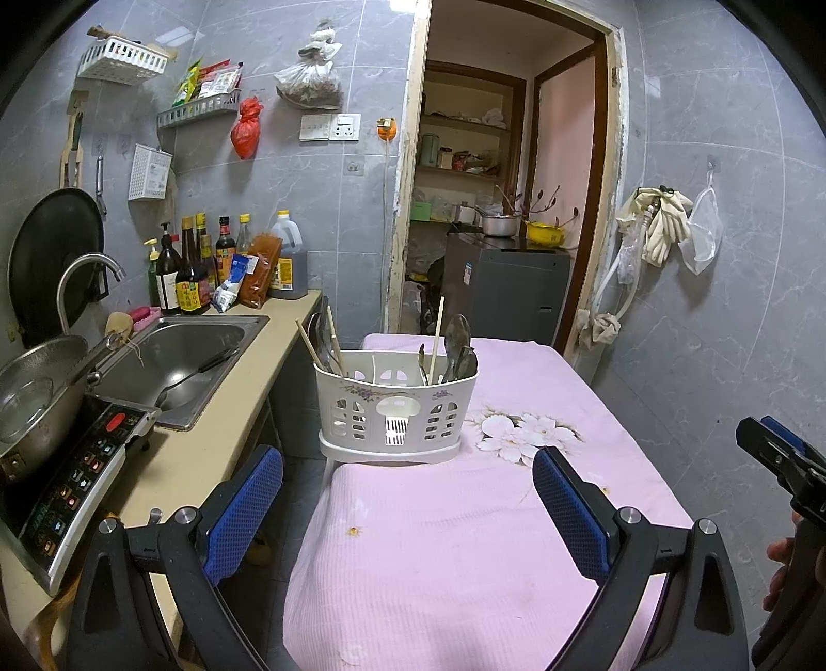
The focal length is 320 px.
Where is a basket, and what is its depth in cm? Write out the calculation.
Pixel: (380, 415)
Opposite edges: (319, 406), (467, 407)
Size in the image = √((467 − 319)² + (407 − 406)²) = 148 px
Real size ≈ 17.5 cm
Distance from the camera = focal length × real size ÷ size in the image = 320 × 17.5 ÷ 148 = 37.8 cm
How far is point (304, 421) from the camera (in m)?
1.166
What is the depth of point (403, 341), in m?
0.682
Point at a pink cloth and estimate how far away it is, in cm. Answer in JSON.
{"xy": [440, 567], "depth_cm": 26.6}
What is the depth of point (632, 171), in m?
0.765
